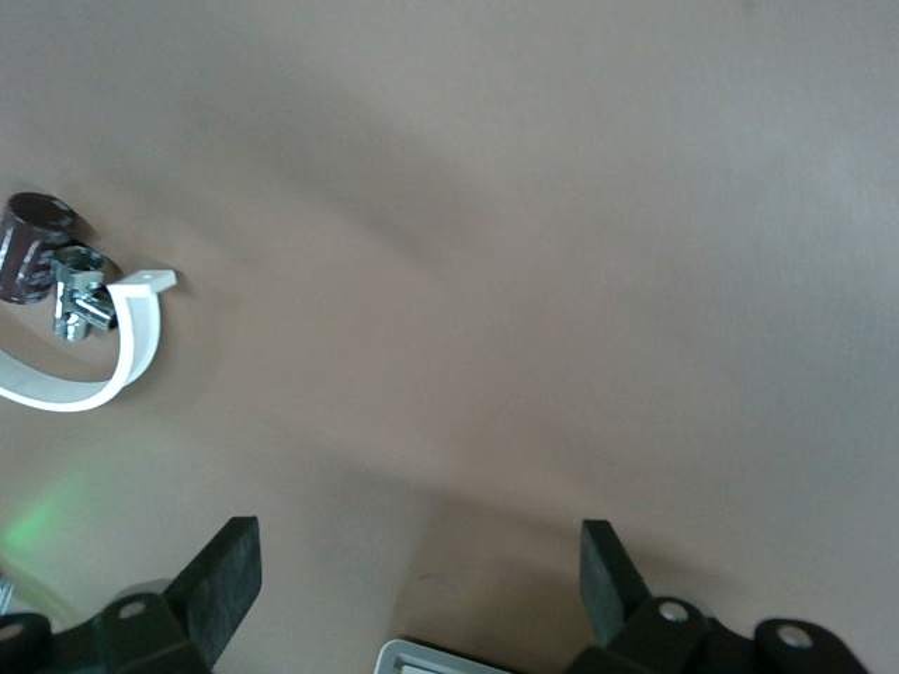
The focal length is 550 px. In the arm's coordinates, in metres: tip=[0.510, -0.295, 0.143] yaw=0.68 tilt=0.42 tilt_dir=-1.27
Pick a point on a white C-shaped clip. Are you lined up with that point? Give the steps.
White C-shaped clip: pixel (25, 385)
Spot straight below the gripper: (479, 332)
Gap right in the picture ~ -0.301 m
Gap up in the picture ~ -0.055 m
Picture right, in the arm's axes = (cos(yaw), sin(yaw)) = (cos(0.68), sin(0.68)) = (0.778, 0.629)
Picture up, in the arm's axes = (-sin(yaw), cos(yaw)) = (-0.629, 0.778)
Move = gap right * picture right + gap up * picture up = -0.301 * (0.778, 0.629) + (-0.055) * (-0.629, 0.778) = (-0.200, -0.232) m
New position = tip + move = (0.510, -0.295) + (-0.200, -0.232) = (0.310, -0.527) m
Length of the move = sqrt((-0.200)**2 + (-0.232)**2) = 0.306 m
Lined up (within 0.02 m)? 0.306 >= 0.02, so no
